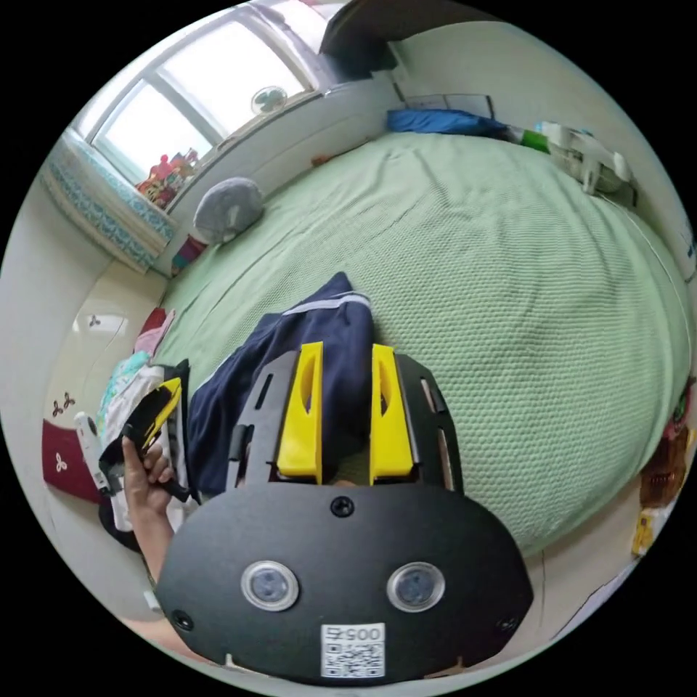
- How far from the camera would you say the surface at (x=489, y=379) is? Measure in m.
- 0.169 meters.
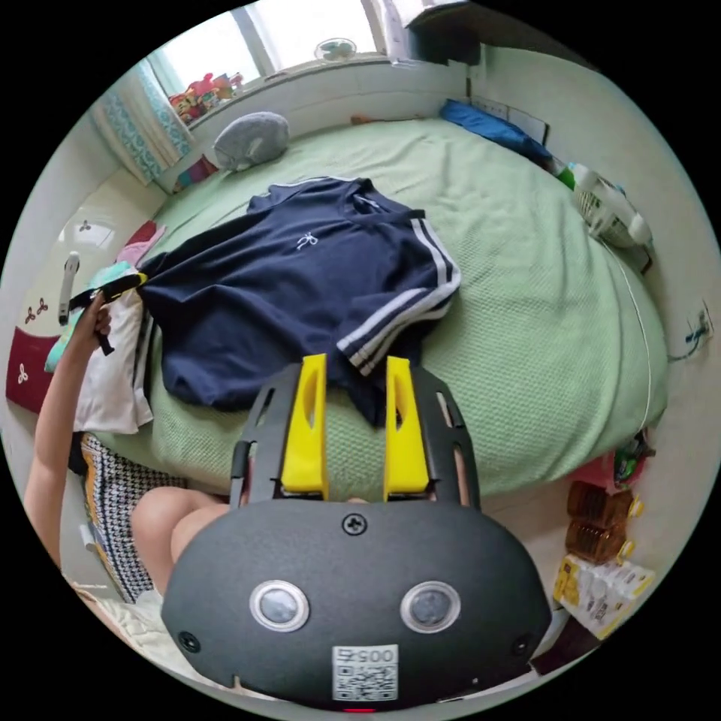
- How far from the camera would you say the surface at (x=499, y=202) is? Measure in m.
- 0.306 meters.
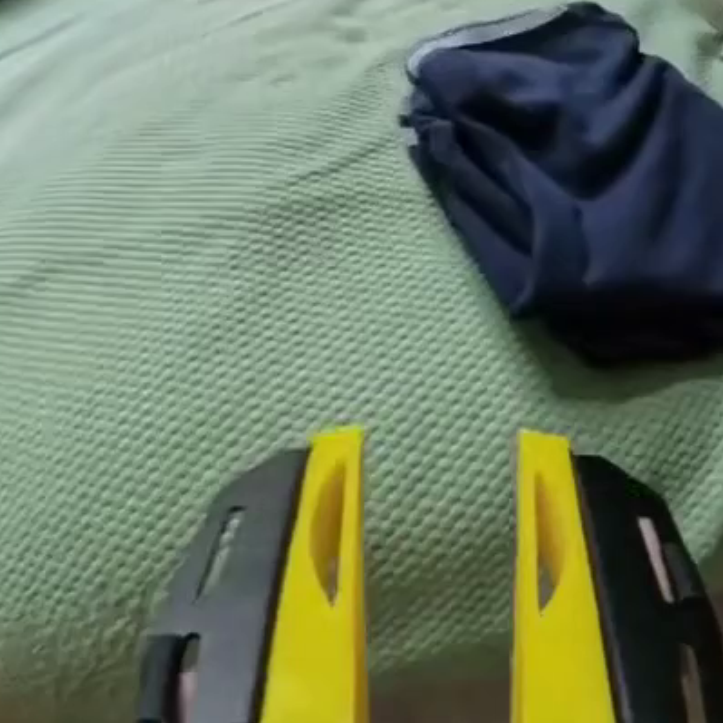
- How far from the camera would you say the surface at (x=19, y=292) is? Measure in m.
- 0.283 meters.
